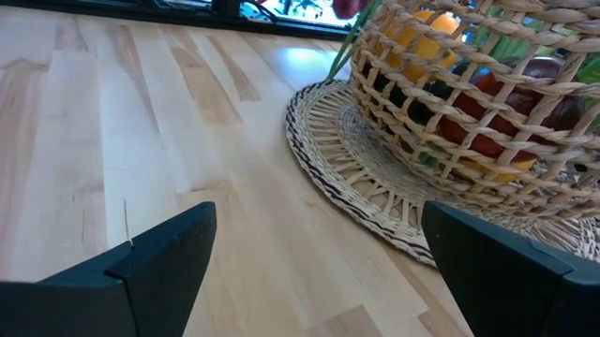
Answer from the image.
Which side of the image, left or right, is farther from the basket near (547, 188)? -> left
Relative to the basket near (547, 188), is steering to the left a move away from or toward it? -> away from
